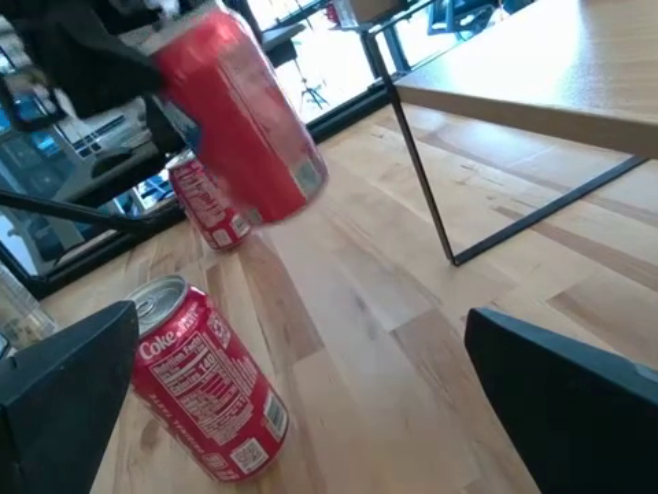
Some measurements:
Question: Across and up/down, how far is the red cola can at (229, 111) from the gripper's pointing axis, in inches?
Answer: Move the gripper 1.3 inches left and 1.6 inches up.

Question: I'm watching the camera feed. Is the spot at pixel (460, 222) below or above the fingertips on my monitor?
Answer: In the photo, the spot at pixel (460, 222) is above the fingertips.

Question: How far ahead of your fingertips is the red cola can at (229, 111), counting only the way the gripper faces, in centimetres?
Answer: 15.1 centimetres in the pointing direction.

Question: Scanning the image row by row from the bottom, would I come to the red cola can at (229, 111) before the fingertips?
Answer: No.

